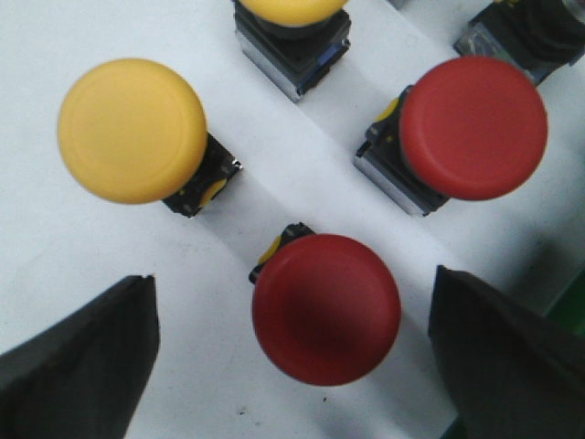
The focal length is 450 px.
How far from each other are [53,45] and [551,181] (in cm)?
22.0

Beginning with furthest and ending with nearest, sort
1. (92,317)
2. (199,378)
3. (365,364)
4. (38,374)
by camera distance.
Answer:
1. (199,378)
2. (365,364)
3. (92,317)
4. (38,374)

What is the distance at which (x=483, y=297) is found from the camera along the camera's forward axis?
0.316ft

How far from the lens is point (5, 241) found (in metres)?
0.188

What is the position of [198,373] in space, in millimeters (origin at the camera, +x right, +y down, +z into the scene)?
(-39, 71, 187)

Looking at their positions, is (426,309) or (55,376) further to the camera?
(426,309)

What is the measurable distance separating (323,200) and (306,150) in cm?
2.3

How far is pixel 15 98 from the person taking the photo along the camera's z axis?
192mm

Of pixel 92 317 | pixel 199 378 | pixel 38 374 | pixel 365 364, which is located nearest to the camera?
pixel 38 374

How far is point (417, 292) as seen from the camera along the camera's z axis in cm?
19.1

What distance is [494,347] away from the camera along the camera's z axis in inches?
3.54

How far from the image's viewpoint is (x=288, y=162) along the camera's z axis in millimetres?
192

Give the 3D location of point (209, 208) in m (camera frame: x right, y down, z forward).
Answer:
(-0.035, 0.003, 0.191)

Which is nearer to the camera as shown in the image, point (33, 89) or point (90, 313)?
point (90, 313)

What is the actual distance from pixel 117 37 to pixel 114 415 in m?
0.156

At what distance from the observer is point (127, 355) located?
0.099 metres

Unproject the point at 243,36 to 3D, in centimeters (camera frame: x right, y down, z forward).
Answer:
(-1.9, -6.2, 17.1)

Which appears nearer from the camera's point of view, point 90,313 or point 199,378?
point 90,313

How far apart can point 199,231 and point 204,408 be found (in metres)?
0.072

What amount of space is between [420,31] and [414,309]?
0.119 metres

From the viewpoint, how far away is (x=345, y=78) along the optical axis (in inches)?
7.66

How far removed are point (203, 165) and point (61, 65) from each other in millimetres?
93

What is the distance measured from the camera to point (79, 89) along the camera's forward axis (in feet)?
0.383
